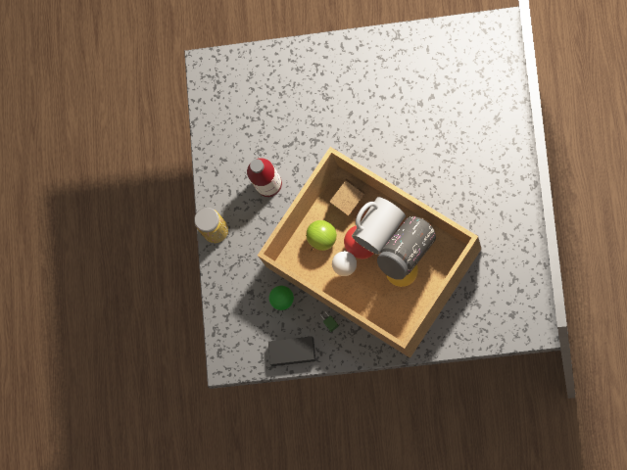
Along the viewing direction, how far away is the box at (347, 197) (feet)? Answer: 14.4
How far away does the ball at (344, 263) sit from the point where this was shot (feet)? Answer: 14.2
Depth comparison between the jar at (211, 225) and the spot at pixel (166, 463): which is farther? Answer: spot at pixel (166, 463)
